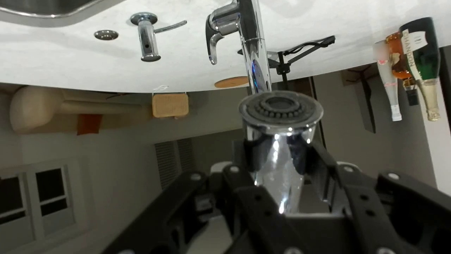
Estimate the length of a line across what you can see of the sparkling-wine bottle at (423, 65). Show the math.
Actual size ≈ 32.9 cm
Edge pixels: (415, 20), (433, 120)
Apparent size = sqrt((433 - 415)^2 + (120 - 20)^2) = 102 px
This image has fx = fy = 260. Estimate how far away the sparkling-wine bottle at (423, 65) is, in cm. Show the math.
Depth = focal length * actual size / apparent size = 260 * 32.9 / 102 = 83.9 cm
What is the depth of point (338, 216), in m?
0.10
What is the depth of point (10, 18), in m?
0.43
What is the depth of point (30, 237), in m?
4.02
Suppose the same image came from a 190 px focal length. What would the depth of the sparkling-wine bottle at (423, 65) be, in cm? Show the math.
Depth = focal length * actual size / apparent size = 190 * 32.9 / 102 = 61.3 cm
